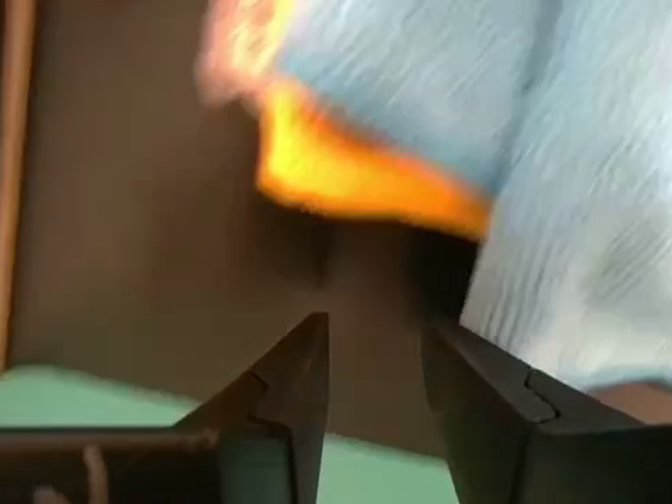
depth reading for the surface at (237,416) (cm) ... 6.0
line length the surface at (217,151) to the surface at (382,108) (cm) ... 5.1
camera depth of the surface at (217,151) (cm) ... 10.9
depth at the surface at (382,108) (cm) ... 7.2
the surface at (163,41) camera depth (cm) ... 10.0
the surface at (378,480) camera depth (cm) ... 12.8
